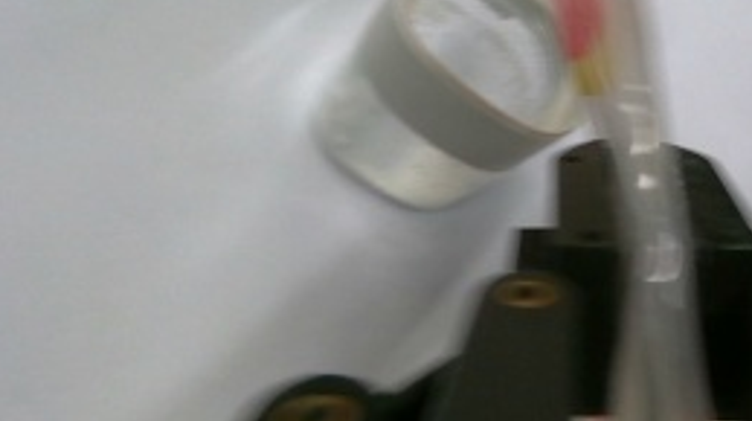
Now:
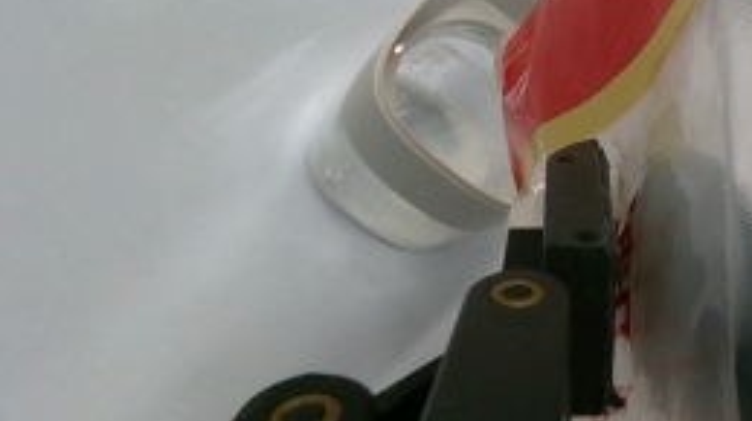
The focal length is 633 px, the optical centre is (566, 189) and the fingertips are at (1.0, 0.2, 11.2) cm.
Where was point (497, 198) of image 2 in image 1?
[533, 126]
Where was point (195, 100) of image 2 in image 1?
[196, 70]
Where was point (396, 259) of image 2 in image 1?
[413, 222]
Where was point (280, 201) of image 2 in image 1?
[290, 168]
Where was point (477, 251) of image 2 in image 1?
[505, 195]
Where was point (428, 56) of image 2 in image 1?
[427, 16]
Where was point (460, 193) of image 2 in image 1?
[491, 123]
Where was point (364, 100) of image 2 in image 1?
[385, 32]
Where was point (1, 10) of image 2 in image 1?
out of view
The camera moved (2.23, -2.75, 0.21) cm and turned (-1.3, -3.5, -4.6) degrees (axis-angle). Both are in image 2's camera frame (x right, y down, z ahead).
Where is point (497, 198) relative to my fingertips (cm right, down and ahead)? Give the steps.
Match in image 1: (533, 126)
Lens distortion: small
Corrected for the turn = (533, 126) rotated by (1.3, 3.5, 4.6) degrees = (577, 111)
Disparity in y = 111 - 198 = -87 px
Pixels from centre = 111 - 189 = -78 px
Depth = (focal length * move down - pixels from centre * move ahead) / disparity = (633 * (-2.75) - (-78) * 0.21) / (-87) = (-1740.75 - (-16.38)) / (-87) = -1724.37 / (-87) = 19.8 cm
Right of the camera = (x - centre x) * depth / focal length = (497 - 566) * 19.8 / 633 = -2.2 cm
Down from the camera = (y - centre y) * depth / focal length = (198 - 189) * 19.8 / 633 = 0.3 cm
From the fingertips = (right, down, depth) - fingertips = (-2.2, 0.3, 19.8) - (1.0, 0.2, 11.2) = (-3.2, 0.1, 8.6) cm
Would the fingertips close on that exact spot? no
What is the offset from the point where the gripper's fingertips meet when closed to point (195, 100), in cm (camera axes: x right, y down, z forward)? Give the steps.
Match in image 1: (196, 70)
Lens distortion: small
Corrected for the turn = (196, 70) rotated by (1.3, 3.5, 4.6) degrees = (255, 32)
Disparity in y = 32 - 100 = -68 px
Pixels from centre = 32 - 189 = -157 px
Depth = (focal length * move down - pixels from centre * move ahead) / disparity = (633 * (-2.75) - (-157) * 0.21) / (-68) = (-1740.75 - (-32.97)) / (-68) = -1707.78 / (-68) = 25.1 cm
Right of the camera = (x - centre x) * depth / focal length = (195 - 566) * 25.1 / 633 = -14.7 cm
Down from the camera = (y - centre y) * depth / focal length = (100 - 189) * 25.1 / 633 = -3.5 cm
From the fingertips = (right, down, depth) - fingertips = (-14.7, -3.5, 25.1) - (1.0, 0.2, 11.2) = (-15.7, -3.7, 13.9) cm
Would the fingertips close on that exact spot? no
